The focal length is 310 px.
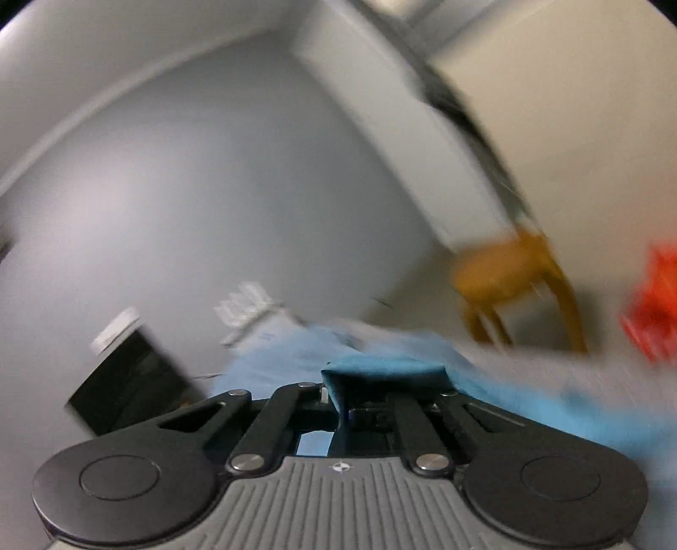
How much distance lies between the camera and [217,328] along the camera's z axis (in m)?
1.926

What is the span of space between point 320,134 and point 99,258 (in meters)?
1.851

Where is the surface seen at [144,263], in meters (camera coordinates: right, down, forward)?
(-1.286, -0.192, 1.775)

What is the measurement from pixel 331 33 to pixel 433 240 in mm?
1878

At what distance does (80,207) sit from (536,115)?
261.0cm

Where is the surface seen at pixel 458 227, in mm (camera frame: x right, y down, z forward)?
(895, -494, 2225)

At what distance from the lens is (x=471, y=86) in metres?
0.885

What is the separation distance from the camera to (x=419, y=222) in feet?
8.134

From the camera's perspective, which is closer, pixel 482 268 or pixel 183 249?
pixel 482 268

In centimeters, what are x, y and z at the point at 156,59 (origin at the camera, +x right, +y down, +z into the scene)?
(-145.6, -185.0, 164.7)

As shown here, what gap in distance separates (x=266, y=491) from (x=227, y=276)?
6.716ft

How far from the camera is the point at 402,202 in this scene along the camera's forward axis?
242.8 centimetres

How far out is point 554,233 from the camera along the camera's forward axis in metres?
1.038

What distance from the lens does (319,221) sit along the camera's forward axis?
2.179 m

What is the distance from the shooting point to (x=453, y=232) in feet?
7.617

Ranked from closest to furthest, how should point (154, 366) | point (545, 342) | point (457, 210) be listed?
point (545, 342)
point (154, 366)
point (457, 210)

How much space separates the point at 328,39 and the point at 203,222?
1.666 meters

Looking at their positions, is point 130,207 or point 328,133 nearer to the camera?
point 130,207

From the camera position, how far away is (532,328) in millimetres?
1225

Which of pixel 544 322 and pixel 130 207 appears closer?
pixel 544 322

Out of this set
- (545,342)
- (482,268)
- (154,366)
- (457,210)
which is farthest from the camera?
(457,210)

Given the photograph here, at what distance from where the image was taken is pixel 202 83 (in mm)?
1893

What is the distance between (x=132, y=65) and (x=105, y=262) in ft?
5.098
